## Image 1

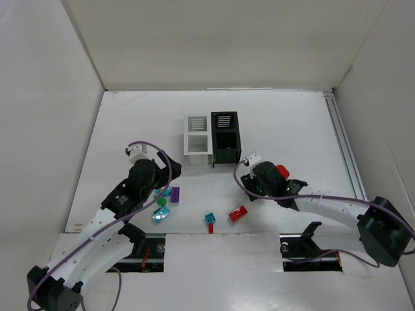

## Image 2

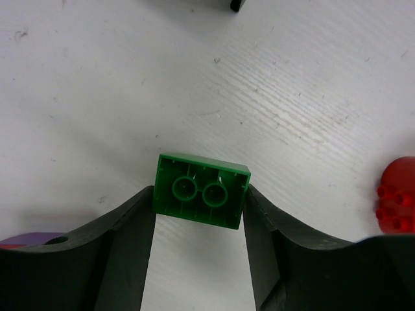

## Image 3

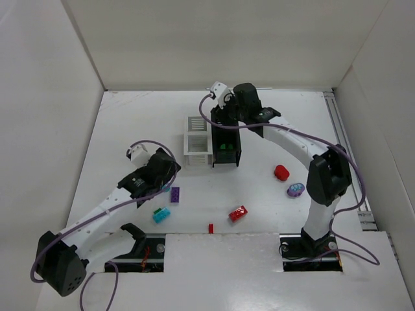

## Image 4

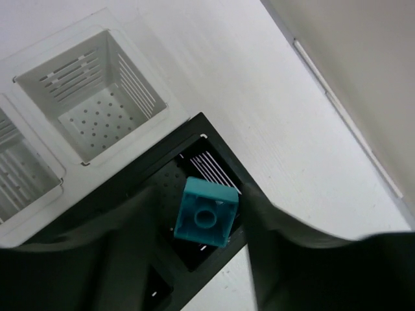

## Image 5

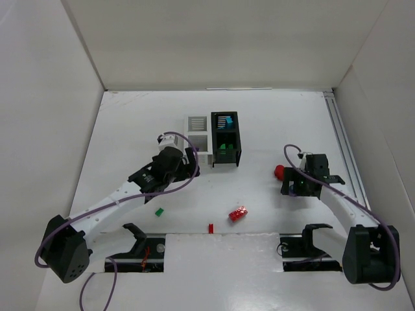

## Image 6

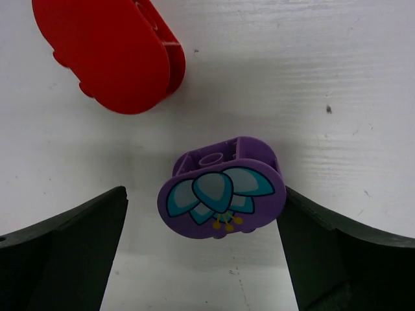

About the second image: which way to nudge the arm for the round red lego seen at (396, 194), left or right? right
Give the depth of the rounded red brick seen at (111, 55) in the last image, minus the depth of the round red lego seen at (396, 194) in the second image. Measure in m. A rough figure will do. -0.06 m
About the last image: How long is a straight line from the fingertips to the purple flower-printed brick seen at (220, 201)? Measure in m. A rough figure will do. around 0.03 m
